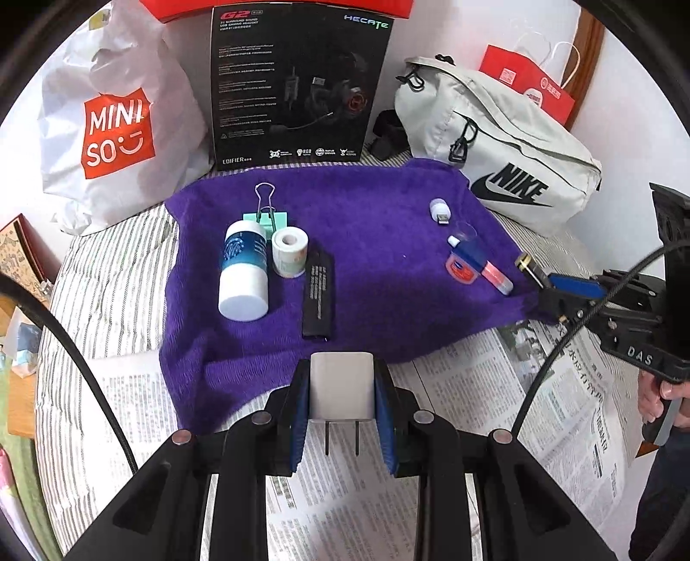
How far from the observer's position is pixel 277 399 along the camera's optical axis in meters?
0.093

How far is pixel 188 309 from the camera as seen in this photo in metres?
0.154

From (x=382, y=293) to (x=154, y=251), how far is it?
231 mm

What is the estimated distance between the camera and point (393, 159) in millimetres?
389

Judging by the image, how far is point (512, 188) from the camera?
0.297m

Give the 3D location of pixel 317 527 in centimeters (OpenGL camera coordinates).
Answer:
(-1.4, -14.1, -11.9)

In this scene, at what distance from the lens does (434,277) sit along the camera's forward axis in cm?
24.2

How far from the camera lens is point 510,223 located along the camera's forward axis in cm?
34.7

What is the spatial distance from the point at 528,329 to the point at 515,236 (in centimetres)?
17.2

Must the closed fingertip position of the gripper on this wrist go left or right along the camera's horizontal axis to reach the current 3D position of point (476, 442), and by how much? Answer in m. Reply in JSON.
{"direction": "right", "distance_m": 0.045}

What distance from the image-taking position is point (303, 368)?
10.8 centimetres

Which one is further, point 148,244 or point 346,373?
point 148,244

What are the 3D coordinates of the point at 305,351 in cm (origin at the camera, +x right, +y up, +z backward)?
(-2.1, -3.0, -15.1)

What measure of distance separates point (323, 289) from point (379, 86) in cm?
37.7

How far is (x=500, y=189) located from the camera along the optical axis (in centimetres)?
30.6

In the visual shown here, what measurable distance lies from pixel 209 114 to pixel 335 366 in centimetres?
33.7

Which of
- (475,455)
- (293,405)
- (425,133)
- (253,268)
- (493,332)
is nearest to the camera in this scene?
(475,455)

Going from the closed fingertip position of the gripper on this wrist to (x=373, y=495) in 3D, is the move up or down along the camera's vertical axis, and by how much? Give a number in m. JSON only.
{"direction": "down", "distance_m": 0.091}

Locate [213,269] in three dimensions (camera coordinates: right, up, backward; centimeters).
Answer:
(-10.8, 2.6, -20.5)

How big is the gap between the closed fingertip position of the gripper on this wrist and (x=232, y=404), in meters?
0.081

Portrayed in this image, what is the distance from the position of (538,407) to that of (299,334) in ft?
0.747

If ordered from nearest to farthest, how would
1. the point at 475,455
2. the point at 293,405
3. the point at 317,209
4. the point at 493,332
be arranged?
the point at 475,455, the point at 293,405, the point at 493,332, the point at 317,209

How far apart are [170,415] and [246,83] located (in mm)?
335

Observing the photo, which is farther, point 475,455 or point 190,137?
point 190,137

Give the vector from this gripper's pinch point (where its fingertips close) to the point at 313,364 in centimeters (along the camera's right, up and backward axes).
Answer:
(-1.1, 0.8, 2.4)

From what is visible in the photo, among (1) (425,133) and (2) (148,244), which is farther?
(1) (425,133)

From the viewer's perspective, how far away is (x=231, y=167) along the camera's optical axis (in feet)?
1.000
